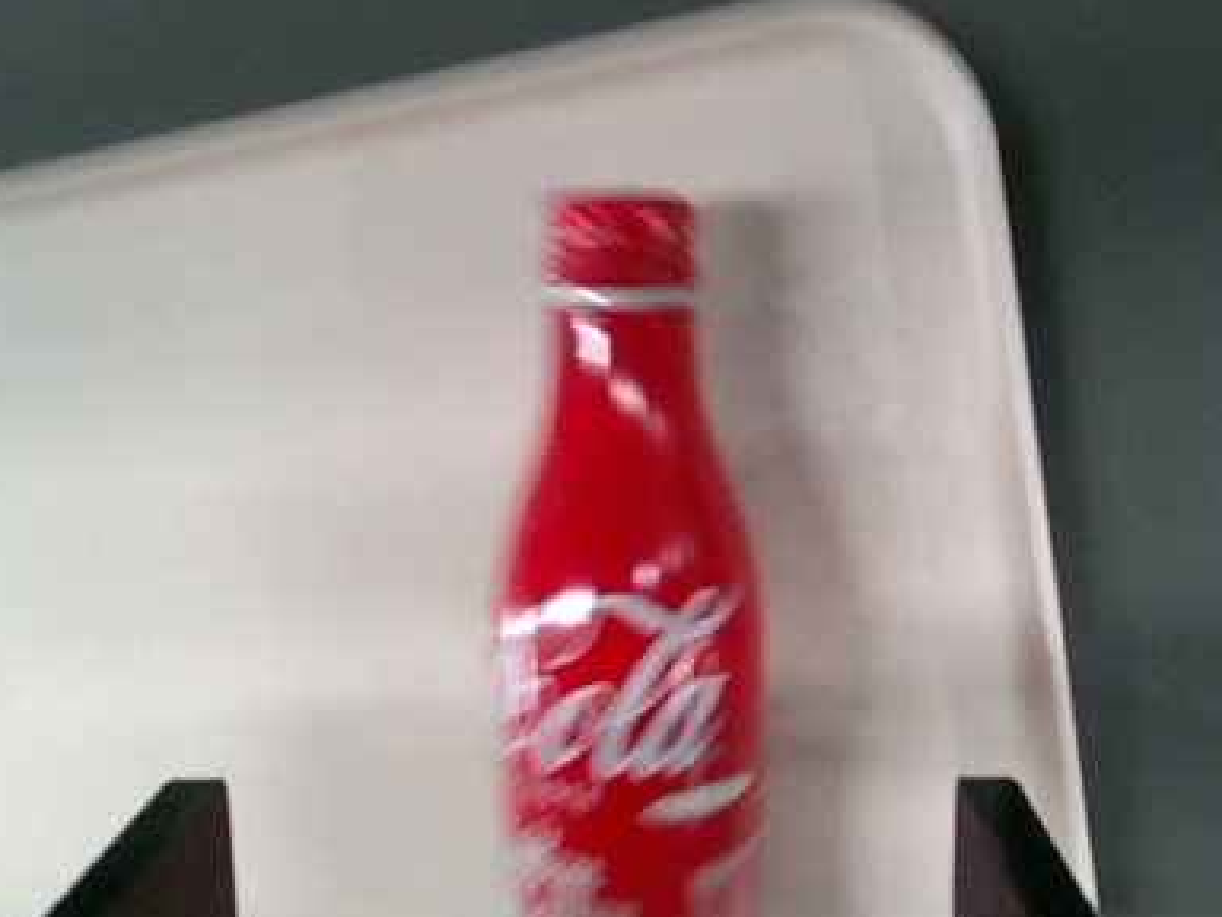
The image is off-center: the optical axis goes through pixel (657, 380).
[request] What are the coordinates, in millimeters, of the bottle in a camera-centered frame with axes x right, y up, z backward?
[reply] (-5, -44, -231)
